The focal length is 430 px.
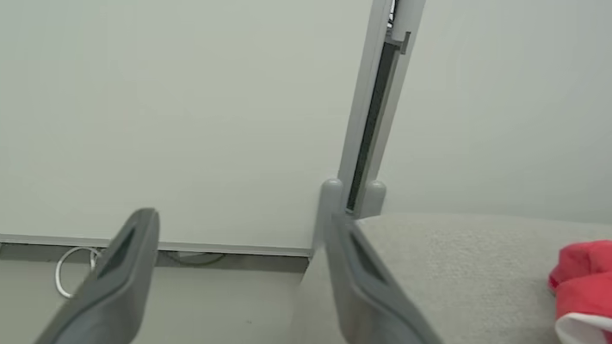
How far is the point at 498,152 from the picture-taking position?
2.619 feet

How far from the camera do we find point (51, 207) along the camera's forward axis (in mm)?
725

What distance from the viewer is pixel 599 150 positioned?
815mm

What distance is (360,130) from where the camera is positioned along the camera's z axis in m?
0.75

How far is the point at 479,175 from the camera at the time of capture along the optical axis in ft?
2.68

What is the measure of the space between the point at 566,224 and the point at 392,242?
236mm

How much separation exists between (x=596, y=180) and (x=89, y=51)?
0.92 meters

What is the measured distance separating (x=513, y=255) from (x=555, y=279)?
0.198ft

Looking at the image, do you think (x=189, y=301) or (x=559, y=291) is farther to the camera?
(x=189, y=301)

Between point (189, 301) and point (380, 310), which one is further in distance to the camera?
point (189, 301)

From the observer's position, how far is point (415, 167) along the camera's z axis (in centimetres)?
79.5

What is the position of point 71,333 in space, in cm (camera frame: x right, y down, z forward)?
(-4.0, 2.7, 6.5)

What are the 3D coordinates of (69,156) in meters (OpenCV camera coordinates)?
(-0.412, -0.030, 0.686)

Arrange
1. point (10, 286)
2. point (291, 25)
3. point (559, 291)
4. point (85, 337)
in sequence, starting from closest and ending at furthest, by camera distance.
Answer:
point (85, 337) < point (559, 291) < point (291, 25) < point (10, 286)

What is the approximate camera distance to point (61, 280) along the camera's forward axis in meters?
0.76

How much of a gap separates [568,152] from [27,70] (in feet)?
3.04

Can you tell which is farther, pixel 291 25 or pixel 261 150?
pixel 261 150

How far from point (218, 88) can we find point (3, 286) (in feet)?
1.85

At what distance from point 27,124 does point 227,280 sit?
0.47m

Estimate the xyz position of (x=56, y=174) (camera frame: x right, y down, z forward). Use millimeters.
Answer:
(-444, 2, 697)

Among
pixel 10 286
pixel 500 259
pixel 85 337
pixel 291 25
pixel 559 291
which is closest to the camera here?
pixel 85 337

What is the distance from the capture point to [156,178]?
0.73 meters

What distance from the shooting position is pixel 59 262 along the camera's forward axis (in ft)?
2.59
